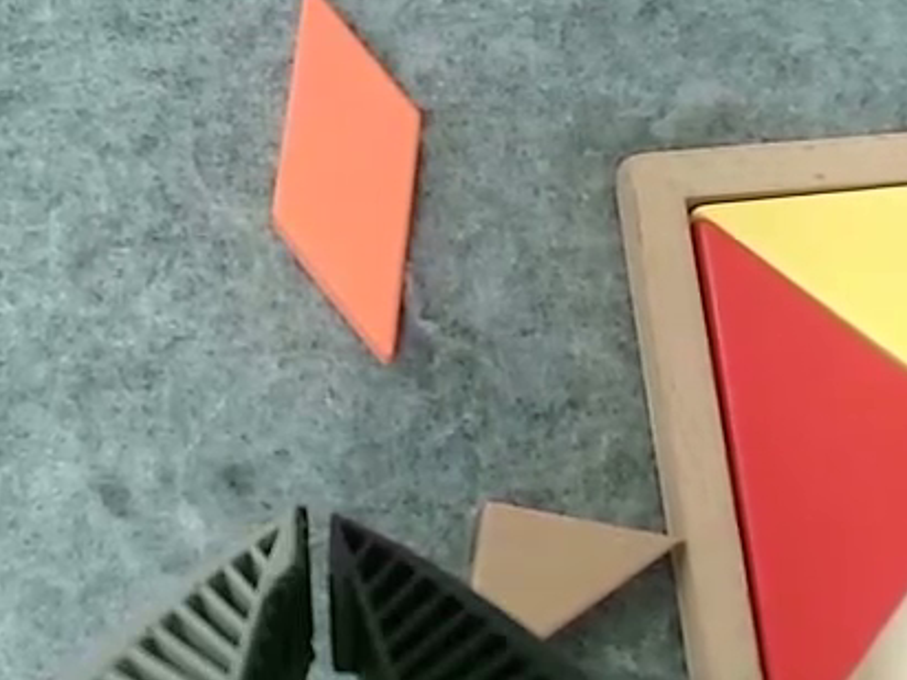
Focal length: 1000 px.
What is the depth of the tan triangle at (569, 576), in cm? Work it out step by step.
True size: about 1.8 cm
Endpoints: (560, 627), (580, 519)
Size in the image = sqrt((580 - 560)^2 + (627 - 519)^2) = 110 px
Depth = focal length * true size / size in the image = 1000 * 1.8 / 110 = 16.4 cm
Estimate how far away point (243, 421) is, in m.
0.175
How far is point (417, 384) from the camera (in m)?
0.180
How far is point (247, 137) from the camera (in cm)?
18.8
